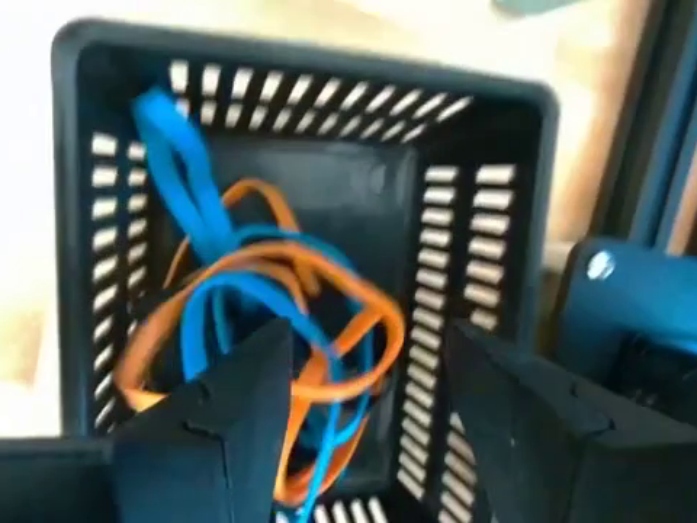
Give me the range from the camera to the black basket at (304, 100). [cm] Roughly is fine. Format: JSON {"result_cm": 12}
Where along the depth axis is pixel (536, 25), counting from the camera (cm)? Roughly is fine. Format: JSON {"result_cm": 17}
Has pixel (134, 79) got more than 20 cm of space between it and the camera? Format: JSON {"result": false}
Is the distance from the camera to pixel (337, 132) smaller than the distance from the camera to pixel (61, 106)? Format: JSON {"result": false}
Is pixel (633, 54) in excess of 40 cm from the lens? Format: JSON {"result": false}
Would pixel (19, 156) be more than 20 cm from the camera in this shot? Format: JSON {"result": false}
camera to pixel (276, 292) distance pls
[cm] Roughly is fine. Format: JSON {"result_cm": 12}
